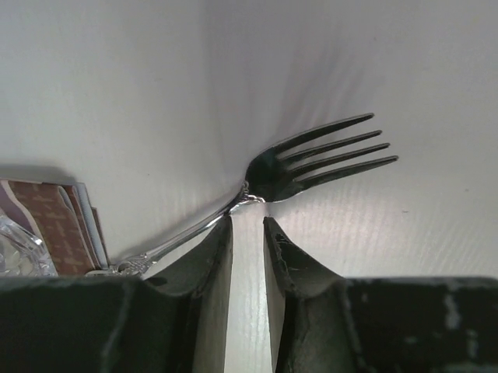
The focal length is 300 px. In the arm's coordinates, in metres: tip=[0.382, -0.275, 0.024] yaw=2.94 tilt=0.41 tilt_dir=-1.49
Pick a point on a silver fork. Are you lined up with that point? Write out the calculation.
Silver fork: at (272, 180)
Where the gripper would land: (248, 217)
Gap right in the image ≈ 0.012 m
Gap up in the image ≈ 0.023 m
Image right, in the arm's axes = (cos(yaw), sin(yaw)) = (cos(2.94), sin(2.94)) = (-0.980, 0.200)
Image up, in the arm's axes = (-sin(yaw), cos(yaw)) = (-0.200, -0.980)
Move = gap right × image right + gap up × image up = 0.012 × (-0.980, 0.200) + 0.023 × (-0.200, -0.980) = (-0.016, -0.020) m
New position = tip + move = (0.382, -0.275) + (-0.016, -0.020) = (0.366, -0.295) m
Length of the move = √((-0.016)² + (-0.020)²) = 0.026 m
Lined up (within 0.02 m)? 0.026 ≥ 0.02, so no
